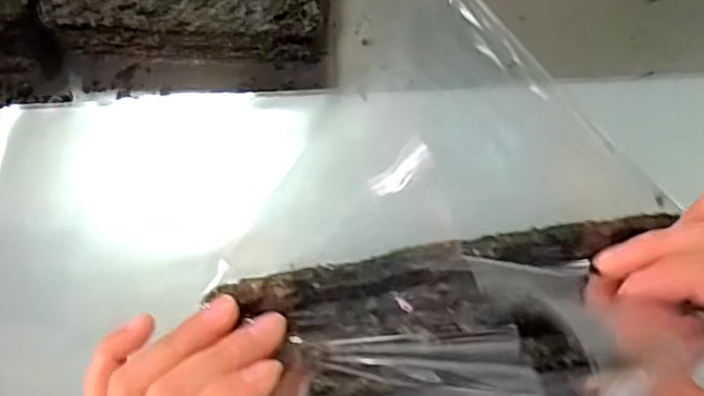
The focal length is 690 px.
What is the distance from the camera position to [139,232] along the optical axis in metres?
0.498

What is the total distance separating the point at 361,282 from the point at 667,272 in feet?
0.364

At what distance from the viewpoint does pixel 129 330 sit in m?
0.275

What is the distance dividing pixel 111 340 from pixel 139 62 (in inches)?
12.48

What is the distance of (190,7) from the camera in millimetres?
488

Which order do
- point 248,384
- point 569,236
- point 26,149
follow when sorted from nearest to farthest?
1. point 248,384
2. point 569,236
3. point 26,149

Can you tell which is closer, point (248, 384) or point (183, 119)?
point (248, 384)

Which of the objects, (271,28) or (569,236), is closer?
(569,236)

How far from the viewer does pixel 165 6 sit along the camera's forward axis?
491 mm

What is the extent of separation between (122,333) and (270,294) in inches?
2.50

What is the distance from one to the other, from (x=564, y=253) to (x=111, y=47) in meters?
0.388

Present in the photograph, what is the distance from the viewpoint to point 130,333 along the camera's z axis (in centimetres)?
27.4

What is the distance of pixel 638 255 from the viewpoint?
0.253m

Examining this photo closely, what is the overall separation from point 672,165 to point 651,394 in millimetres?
315

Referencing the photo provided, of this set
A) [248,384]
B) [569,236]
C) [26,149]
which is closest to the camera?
[248,384]

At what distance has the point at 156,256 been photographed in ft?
1.630

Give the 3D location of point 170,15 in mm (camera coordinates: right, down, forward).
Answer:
(-131, -130, 486)

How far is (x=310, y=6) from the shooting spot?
19.38 inches

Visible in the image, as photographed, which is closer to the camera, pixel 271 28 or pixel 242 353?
pixel 242 353

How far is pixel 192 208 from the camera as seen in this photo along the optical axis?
50.4 centimetres

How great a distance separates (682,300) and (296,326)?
0.139 m

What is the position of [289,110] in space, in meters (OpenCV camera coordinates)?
(-0.048, -0.065, 0.507)

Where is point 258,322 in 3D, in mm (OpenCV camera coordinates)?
(-36, 47, 257)
